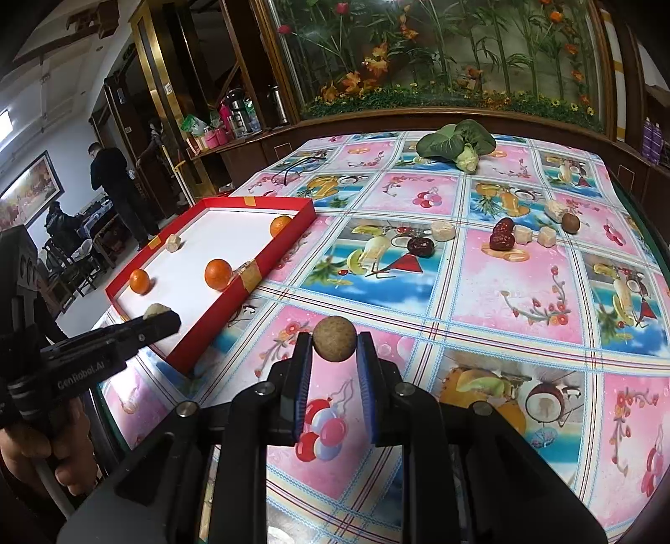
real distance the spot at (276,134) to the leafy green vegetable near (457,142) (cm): 130.3
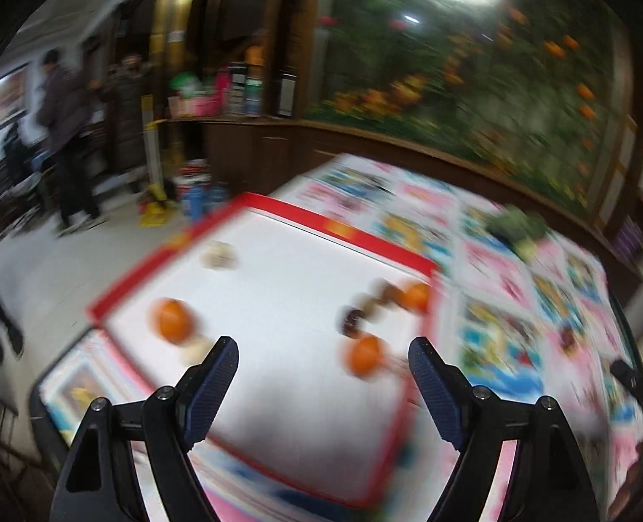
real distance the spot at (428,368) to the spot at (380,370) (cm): 11.3
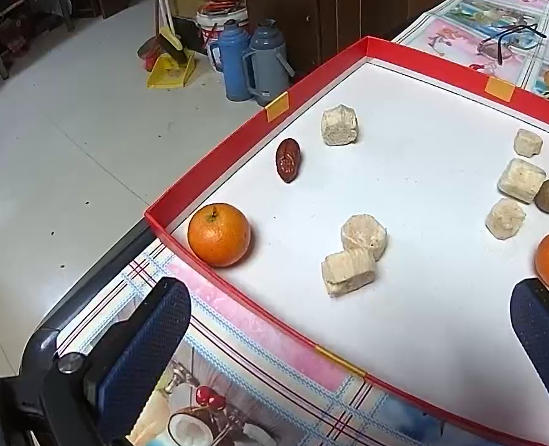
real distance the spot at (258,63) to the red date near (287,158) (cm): 137.3
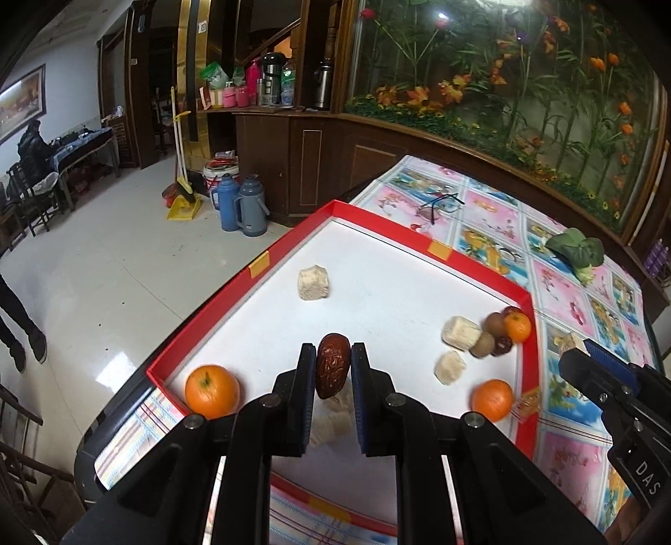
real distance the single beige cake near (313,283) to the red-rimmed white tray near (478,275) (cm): 18.4
